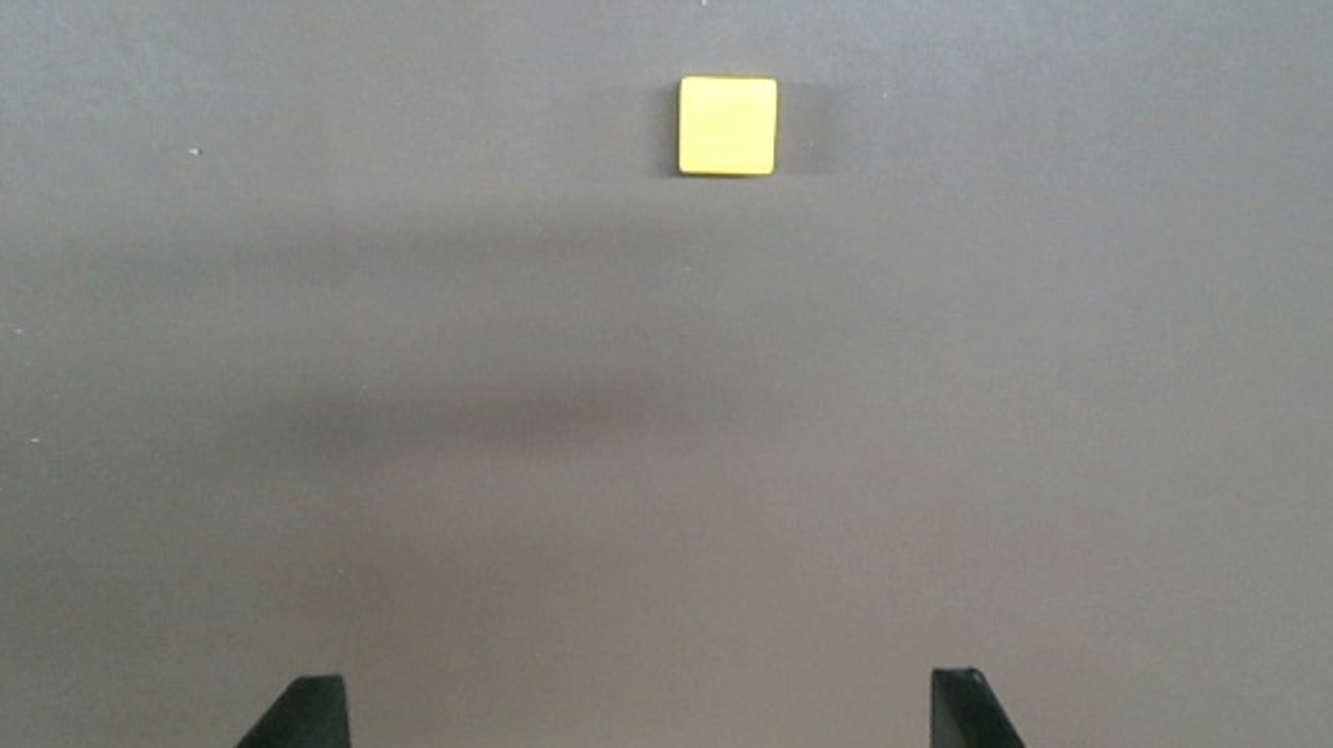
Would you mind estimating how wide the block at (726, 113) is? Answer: about 2.0 inches
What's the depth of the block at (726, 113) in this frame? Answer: about 21.0 inches
